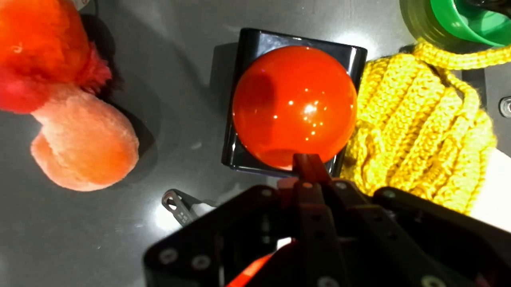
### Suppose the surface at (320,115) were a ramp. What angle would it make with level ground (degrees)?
About 12 degrees.

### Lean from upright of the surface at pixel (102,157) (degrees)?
About 58 degrees.

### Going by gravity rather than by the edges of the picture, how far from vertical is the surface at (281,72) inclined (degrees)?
About 60 degrees.

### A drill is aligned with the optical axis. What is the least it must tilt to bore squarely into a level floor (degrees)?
About 12 degrees.

